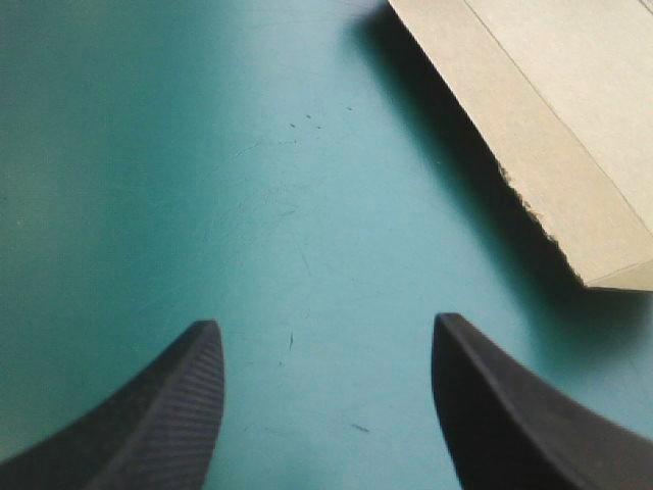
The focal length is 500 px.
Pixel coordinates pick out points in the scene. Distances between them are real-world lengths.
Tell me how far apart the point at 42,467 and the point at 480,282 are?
0.244 meters

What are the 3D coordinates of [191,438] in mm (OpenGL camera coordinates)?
(-25, -41, -95)

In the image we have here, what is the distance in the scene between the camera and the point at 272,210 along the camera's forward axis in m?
0.275

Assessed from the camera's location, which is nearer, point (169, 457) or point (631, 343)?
point (169, 457)

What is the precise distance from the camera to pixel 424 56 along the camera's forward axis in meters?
0.362

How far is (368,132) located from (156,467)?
26.3 cm

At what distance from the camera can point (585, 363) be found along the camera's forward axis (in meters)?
0.263

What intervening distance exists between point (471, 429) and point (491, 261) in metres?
0.202

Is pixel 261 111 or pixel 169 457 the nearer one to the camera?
pixel 169 457

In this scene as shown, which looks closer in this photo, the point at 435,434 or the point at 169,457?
the point at 169,457

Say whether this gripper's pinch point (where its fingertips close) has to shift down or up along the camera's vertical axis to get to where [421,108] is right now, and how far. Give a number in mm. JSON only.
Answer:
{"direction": "up", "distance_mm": 105}

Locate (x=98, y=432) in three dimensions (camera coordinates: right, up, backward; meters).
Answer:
(-0.032, -0.031, -0.073)

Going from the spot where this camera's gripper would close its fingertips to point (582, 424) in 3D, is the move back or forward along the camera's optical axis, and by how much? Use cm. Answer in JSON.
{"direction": "back", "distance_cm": 4.8}

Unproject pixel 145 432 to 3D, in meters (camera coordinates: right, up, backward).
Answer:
(-0.026, -0.031, -0.074)

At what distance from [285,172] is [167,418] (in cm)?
21.6

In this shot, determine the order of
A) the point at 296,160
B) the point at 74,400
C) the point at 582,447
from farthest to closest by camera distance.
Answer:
the point at 296,160
the point at 74,400
the point at 582,447

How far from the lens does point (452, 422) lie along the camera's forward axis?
0.344 feet

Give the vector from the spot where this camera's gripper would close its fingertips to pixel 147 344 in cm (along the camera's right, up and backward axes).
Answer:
(-8.0, -2.4, -10.7)

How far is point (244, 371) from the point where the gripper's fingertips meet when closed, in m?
0.121

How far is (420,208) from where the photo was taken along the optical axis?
294 mm

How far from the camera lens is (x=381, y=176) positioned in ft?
0.987

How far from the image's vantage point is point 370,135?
316mm

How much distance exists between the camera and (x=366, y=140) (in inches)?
12.33

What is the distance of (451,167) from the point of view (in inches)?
12.36

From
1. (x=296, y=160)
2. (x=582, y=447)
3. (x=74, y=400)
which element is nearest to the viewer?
(x=582, y=447)

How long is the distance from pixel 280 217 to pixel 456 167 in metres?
0.118

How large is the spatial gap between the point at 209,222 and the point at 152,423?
193 millimetres
